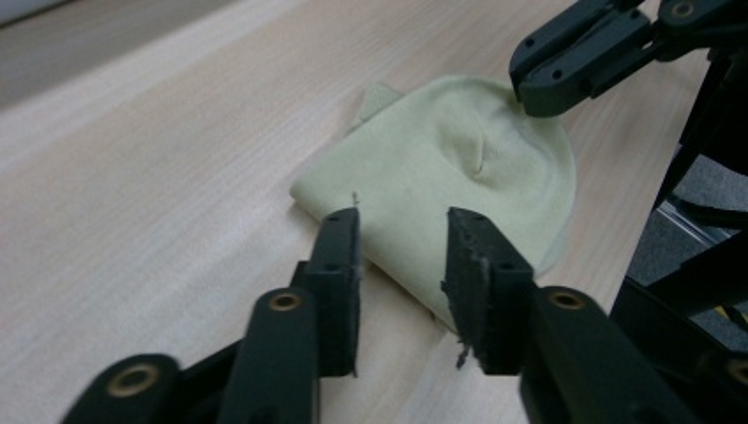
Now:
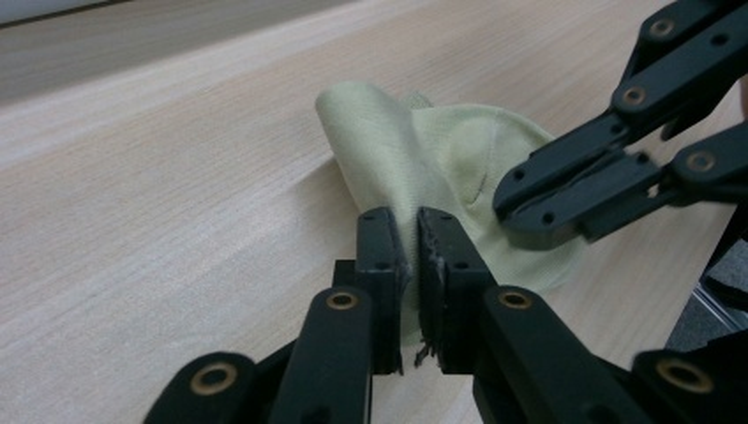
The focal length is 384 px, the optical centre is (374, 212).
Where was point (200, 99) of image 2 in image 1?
[120, 116]
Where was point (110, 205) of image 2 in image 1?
[40, 242]
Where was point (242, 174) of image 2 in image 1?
[177, 185]
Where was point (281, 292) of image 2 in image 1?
[234, 297]
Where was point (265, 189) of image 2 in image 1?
[203, 197]
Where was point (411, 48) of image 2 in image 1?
[338, 26]
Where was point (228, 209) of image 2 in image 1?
[167, 224]
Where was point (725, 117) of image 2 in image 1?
hidden
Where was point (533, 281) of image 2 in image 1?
hidden
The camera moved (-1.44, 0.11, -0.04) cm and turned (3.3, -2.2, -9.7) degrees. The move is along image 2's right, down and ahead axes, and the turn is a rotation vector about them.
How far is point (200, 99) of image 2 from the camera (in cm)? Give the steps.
Match in image 1: (120, 116)
Lens distortion: small
Corrected for the turn = (120, 116) rotated by (-3.3, 2.2, 9.7) degrees = (161, 103)
Parallax in x = 161 - 200 = -39 px
Pixels from centre = 161 - 374 = -213 px
Depth = (focal length × move right - pixels from centre × move ahead) / parallax = (384 × (-1.44) - (-213) × (-0.04)) / (-39) = (-552.96 - 8.52) / (-39) = -561.48 / (-39) = 14.4 cm
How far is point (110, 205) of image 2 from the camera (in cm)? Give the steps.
Match in image 1: (40, 242)
Lens distortion: small
Corrected for the turn = (40, 242) rotated by (-3.3, 2.2, 9.7) degrees = (62, 209)
Parallax in x = 62 - 110 = -48 px
Pixels from centre = 62 - 374 = -312 px
Depth = (focal length × move right - pixels from centre × move ahead) / parallax = (384 × (-1.44) - (-312) × (-0.04)) / (-48) = (-552.96 - 12.48) / (-48) = -565.44 / (-48) = 11.8 cm
